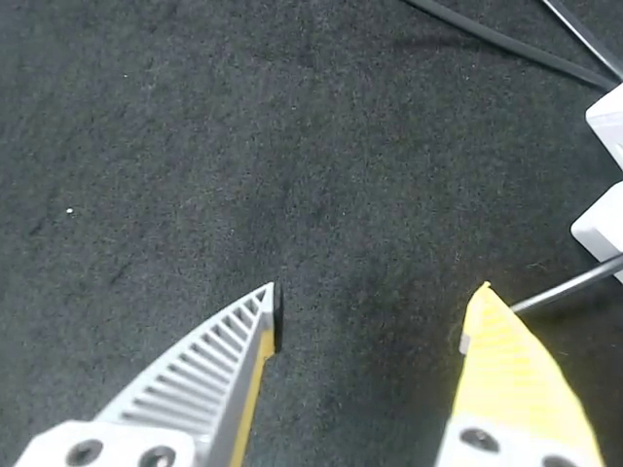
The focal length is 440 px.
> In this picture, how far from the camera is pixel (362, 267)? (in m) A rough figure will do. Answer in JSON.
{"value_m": 0.17}
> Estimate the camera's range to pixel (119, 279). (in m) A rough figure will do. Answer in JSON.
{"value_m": 0.18}
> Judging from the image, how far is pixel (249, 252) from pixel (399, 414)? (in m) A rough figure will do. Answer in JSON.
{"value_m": 0.08}
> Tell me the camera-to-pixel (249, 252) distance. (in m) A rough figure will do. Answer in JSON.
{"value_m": 0.18}
